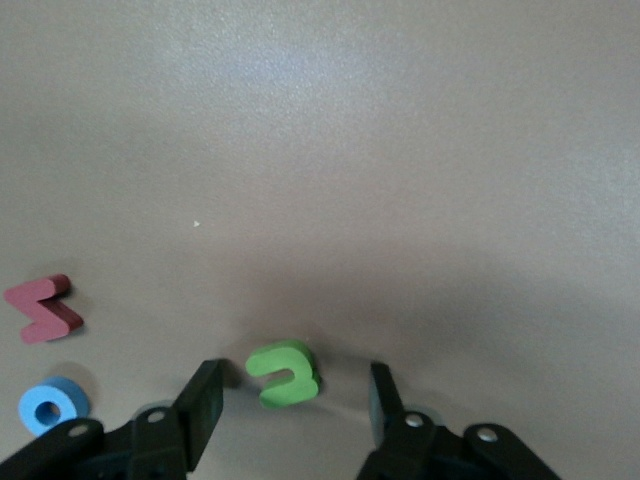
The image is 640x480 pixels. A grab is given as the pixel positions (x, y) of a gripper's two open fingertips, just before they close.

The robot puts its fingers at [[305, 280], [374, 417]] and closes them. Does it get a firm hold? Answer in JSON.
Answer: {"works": false, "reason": "misses"}

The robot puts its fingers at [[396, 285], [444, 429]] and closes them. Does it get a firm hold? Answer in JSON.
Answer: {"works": false, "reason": "misses"}

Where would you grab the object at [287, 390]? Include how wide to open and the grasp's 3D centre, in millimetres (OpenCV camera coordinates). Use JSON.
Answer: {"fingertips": [[230, 384], [341, 354]], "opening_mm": 47, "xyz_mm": [-15, 51, 153]}

